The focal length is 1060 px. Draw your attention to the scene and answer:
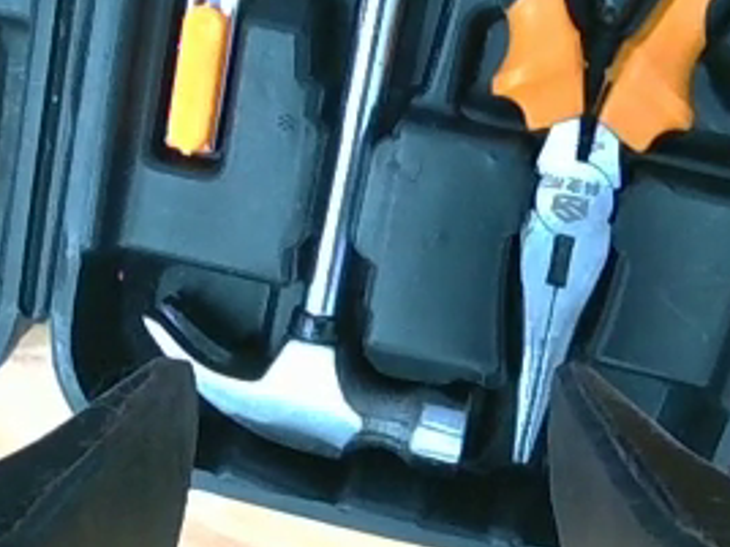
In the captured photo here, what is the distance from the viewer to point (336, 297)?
0.225m

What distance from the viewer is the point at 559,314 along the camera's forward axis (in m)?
0.218

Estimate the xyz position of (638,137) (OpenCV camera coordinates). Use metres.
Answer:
(0.054, -0.027, 0.206)

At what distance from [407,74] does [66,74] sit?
0.231 ft

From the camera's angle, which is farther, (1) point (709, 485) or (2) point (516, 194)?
(2) point (516, 194)

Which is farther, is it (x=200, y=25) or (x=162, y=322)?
(x=162, y=322)

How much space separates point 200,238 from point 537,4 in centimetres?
8.4

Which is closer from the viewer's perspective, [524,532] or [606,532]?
[606,532]

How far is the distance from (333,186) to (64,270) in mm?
60

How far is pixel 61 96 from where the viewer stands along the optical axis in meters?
0.222

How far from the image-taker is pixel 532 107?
0.207 metres

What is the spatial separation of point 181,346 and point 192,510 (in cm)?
5.5

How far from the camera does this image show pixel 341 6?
8.75 inches

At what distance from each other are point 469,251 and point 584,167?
0.094 feet

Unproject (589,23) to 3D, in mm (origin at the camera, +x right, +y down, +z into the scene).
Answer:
(45, -50, 207)

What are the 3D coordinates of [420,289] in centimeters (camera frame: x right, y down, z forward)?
(1.2, 0.3, 21.9)

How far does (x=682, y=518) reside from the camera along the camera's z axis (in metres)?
0.090

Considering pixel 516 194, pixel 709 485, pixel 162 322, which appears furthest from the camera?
pixel 162 322

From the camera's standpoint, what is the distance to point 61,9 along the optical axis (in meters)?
0.218

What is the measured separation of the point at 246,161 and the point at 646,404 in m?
0.099

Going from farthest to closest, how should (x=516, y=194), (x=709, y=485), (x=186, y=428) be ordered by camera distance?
(x=516, y=194)
(x=186, y=428)
(x=709, y=485)

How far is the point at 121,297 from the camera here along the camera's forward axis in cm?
23.5

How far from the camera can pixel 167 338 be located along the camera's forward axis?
0.233 m
